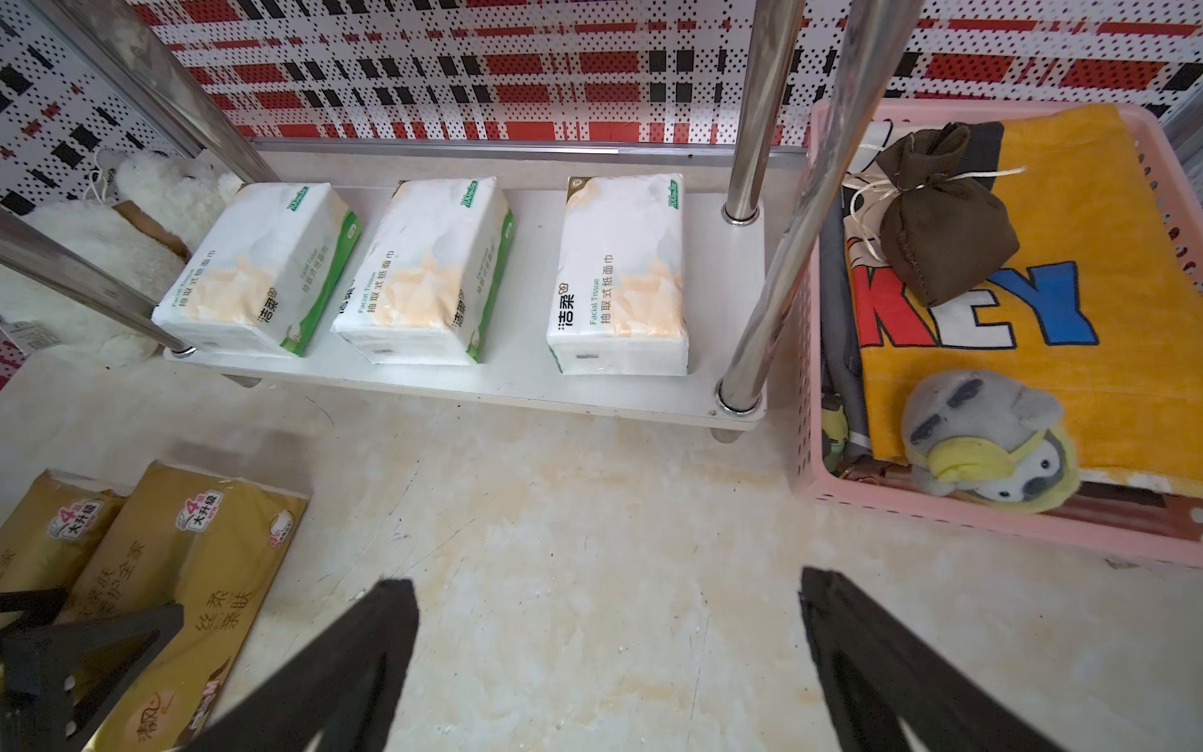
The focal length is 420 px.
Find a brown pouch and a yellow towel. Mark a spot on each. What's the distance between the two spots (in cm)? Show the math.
Brown pouch: at (944, 222), depth ≈ 28.3 cm
Yellow towel: at (1074, 390), depth ≈ 25.7 cm
Offset across the image ≈ 11.9 cm
Depth offset = 28.3 - 25.7 = 2.6 cm
Straight-line distance = √(offset across the image² + depth offset²) = √(11.9² + 2.6²) = 12.2 cm
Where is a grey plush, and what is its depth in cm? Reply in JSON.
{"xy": [982, 428], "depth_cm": 21.7}
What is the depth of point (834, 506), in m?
0.314
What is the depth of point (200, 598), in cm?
28.1
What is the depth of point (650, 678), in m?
0.281
